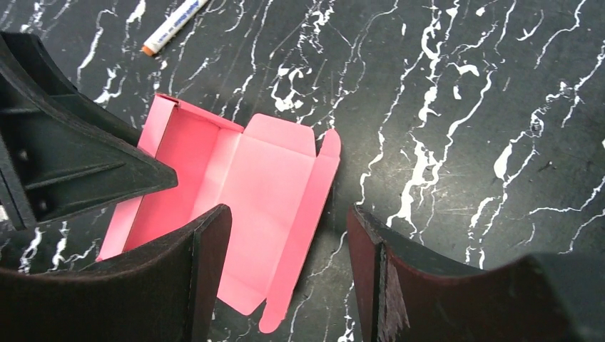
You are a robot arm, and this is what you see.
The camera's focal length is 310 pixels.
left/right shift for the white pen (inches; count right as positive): -4.9
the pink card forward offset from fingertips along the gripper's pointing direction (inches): 3.8
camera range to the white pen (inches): 11.7
